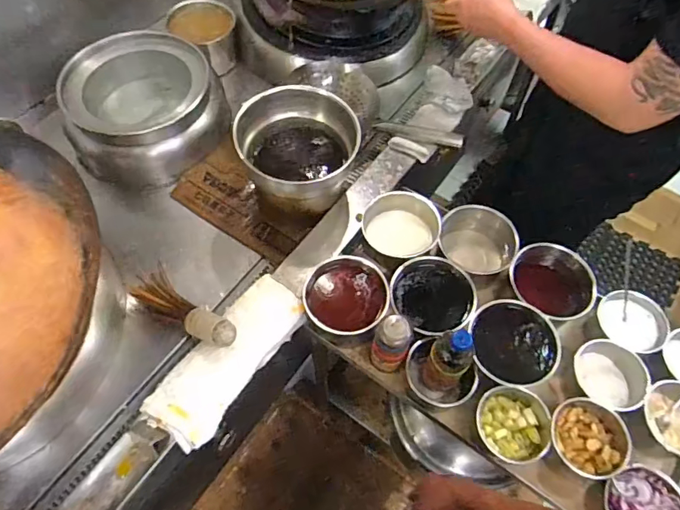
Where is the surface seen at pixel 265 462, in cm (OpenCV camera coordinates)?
(-25.0, 69.6, 159.9)

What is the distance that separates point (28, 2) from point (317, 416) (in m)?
1.431

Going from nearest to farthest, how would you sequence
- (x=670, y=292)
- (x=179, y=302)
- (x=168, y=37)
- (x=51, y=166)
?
(x=51, y=166)
(x=179, y=302)
(x=168, y=37)
(x=670, y=292)

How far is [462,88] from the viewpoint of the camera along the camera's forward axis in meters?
1.163

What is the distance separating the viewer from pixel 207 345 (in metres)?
0.868

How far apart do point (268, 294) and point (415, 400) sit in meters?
0.335

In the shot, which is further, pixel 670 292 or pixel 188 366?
pixel 670 292

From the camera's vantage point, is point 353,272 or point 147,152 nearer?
point 353,272

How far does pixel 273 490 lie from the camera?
1.589 meters

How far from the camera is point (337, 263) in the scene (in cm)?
89.2

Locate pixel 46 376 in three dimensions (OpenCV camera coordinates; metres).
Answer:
(-0.417, 0.173, 0.679)

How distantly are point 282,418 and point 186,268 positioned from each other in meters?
0.799

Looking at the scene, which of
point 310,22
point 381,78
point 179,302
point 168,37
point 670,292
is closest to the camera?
point 179,302

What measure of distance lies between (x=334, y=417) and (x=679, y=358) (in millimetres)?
1049

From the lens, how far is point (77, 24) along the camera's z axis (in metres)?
1.257

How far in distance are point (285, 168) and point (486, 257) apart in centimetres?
47.4

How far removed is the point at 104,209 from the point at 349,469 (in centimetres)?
112.6

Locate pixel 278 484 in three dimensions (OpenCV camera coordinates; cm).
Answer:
(-20.5, 76.6, 159.5)

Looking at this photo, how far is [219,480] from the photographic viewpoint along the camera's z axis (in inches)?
60.71

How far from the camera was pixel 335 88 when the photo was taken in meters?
1.209

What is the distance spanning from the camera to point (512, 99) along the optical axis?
2.104 m

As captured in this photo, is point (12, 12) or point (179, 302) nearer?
point (179, 302)

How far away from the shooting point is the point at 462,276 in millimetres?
894
